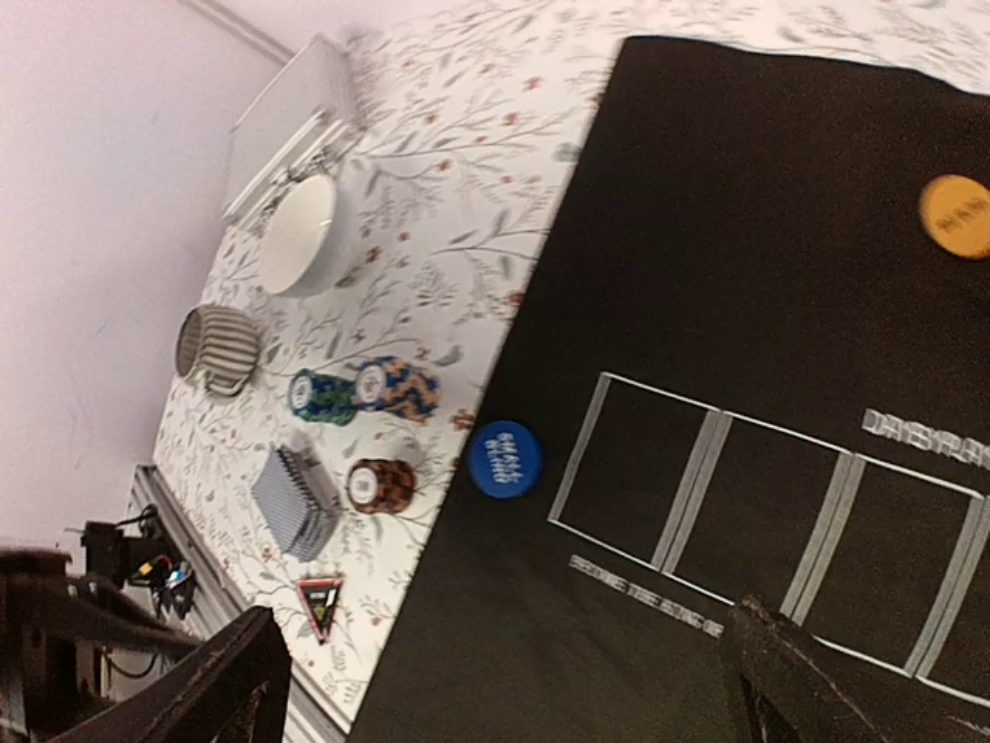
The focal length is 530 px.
**Question:** Which side is the white bowl located at <303, 256> on compared to the glossy blue button in the image, right or left?
**Answer:** Left

**Question:** Would advancing the gripper 10 cm along its pointing direction carry the fingertips beyond the point level with the glossy blue button? Answer yes or no.
**Answer:** No

